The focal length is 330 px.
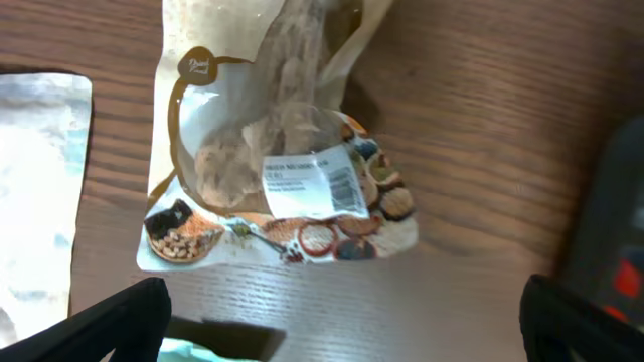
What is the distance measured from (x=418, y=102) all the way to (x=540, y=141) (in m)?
0.088

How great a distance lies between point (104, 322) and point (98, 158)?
16.4cm

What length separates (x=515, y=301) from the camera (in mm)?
228

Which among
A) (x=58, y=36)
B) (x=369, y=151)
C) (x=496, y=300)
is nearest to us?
(x=369, y=151)

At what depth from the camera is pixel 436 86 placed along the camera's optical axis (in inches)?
8.12

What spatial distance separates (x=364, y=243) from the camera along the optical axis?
166mm

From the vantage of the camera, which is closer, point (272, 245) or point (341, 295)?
point (272, 245)

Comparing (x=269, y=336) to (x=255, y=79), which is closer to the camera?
(x=255, y=79)

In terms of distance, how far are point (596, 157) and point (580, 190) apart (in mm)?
24

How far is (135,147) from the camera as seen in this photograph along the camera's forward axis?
199 mm

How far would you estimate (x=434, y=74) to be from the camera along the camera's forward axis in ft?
0.674

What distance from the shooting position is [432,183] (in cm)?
21.4

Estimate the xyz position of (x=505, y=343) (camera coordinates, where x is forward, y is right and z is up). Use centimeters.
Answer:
(23.1, 13.0, -11.6)

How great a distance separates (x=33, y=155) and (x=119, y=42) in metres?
0.079

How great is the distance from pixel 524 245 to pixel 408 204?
0.394 ft

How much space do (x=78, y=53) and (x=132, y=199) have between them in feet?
0.298

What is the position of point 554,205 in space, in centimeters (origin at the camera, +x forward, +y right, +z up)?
(22.1, 15.7, -1.6)

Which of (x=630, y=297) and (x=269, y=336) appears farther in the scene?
(x=269, y=336)

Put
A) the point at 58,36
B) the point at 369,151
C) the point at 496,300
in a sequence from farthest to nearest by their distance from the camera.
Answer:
the point at 496,300, the point at 58,36, the point at 369,151

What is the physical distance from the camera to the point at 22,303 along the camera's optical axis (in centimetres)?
19.6

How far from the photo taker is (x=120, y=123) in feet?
0.645

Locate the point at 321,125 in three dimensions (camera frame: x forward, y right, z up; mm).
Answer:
(155, -1, 27)

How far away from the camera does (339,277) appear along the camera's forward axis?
217 mm
